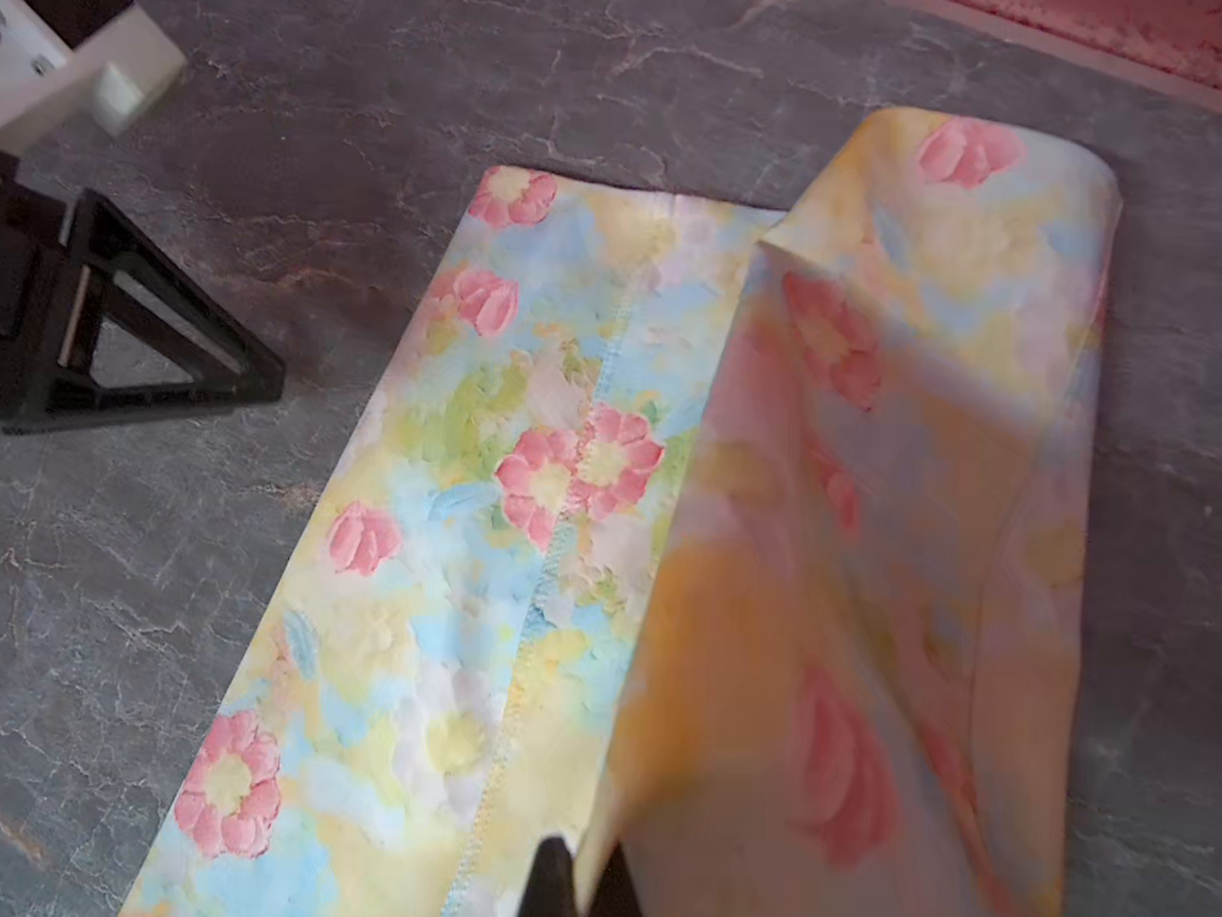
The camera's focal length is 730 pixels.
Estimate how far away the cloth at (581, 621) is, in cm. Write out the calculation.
Real size ≈ 30.0 cm
Opposite edges: (275, 596), (1077, 662)
Size in pixels = √((1077 - 275)² + (662 - 596)²) = 805 px
Depth = focal length × real size / size in pixels = 730 × 30.0 / 805 = 27.2 cm
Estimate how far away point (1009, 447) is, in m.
0.26
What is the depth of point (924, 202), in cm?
29.7
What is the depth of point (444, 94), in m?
0.40
